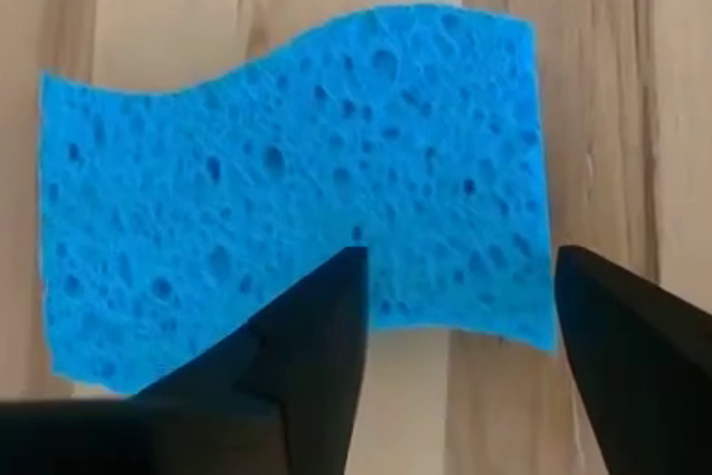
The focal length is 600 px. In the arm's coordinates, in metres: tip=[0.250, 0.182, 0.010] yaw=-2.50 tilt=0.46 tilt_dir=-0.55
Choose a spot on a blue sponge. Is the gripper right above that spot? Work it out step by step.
Blue sponge: pixel (297, 194)
Going straight down, the gripper lands at: (473, 267)
Error right in the picture ≈ -0.033 m
Error up in the picture ≈ 0.015 m
Picture right, in the arm's axes = (cos(yaw), sin(yaw)) = (cos(-2.50), sin(-2.50)) = (-0.801, -0.598)
Picture up, in the arm's axes = (-sin(yaw), cos(yaw)) = (0.598, -0.801)
Move = error right × picture right + error up × picture up = -0.033 × (-0.801, -0.598) + 0.015 × (0.598, -0.801) = (0.035, 0.008) m
New position = tip + move = (0.250, 0.182) + (0.035, 0.008) = (0.285, 0.190) m
Length of the move = √(0.035² + 0.008²) = 0.036 m
Lined up (within 0.02 m)? 0.036 ≥ 0.02, so no
